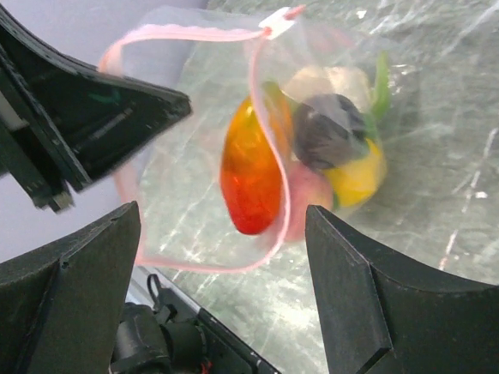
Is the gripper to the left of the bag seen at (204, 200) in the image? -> no
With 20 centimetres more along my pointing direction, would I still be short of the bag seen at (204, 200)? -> yes
